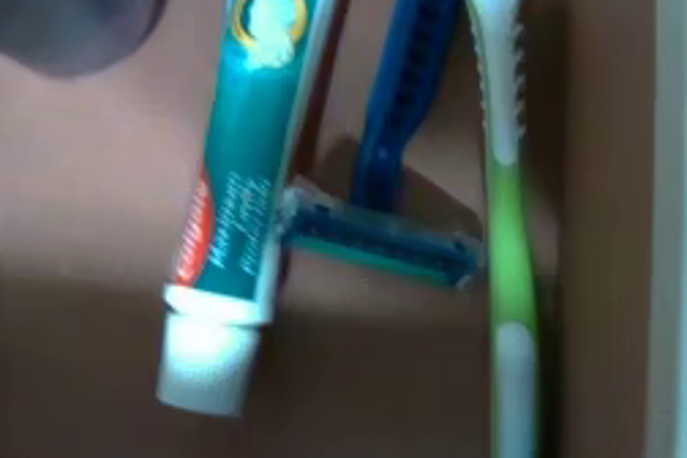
Input: How wide is the cap from the gripper's point of view, in centimeters?
Output: 1.7
Input: Report the depth value at the cap. (Unit: centimeters)
Output: 16.9
